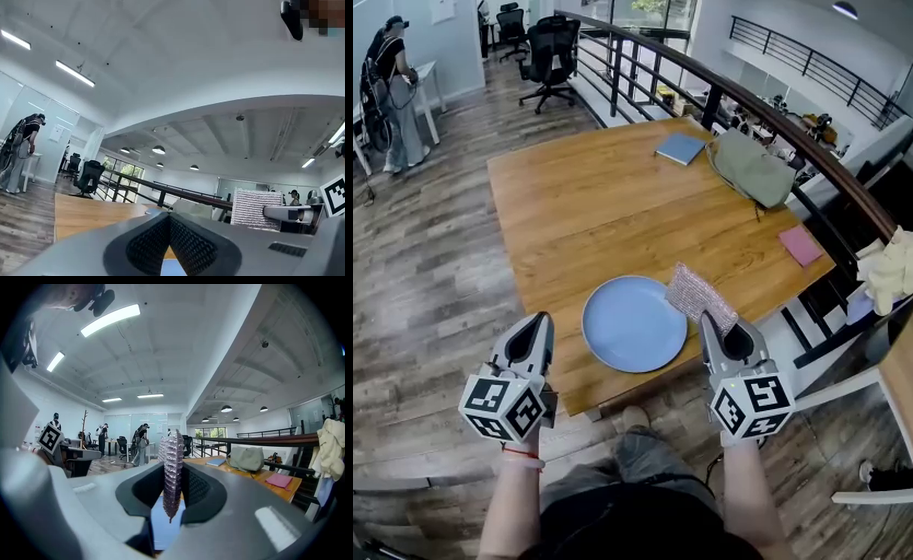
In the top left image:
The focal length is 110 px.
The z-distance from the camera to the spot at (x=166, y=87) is 240.8 cm.
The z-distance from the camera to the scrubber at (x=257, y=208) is 18.5 cm.
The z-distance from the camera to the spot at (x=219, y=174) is 534.3 cm.
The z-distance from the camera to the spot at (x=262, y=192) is 20.0 cm.
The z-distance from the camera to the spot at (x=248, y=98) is 117.1 cm.
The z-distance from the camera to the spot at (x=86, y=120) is 338.1 cm.
